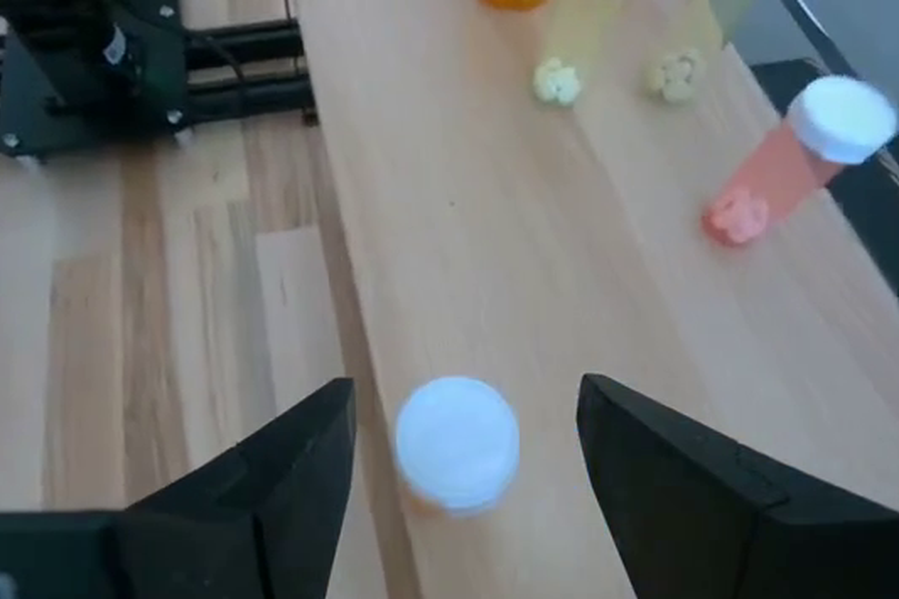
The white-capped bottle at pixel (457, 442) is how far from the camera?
4.5 in
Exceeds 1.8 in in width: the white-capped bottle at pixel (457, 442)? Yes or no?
no
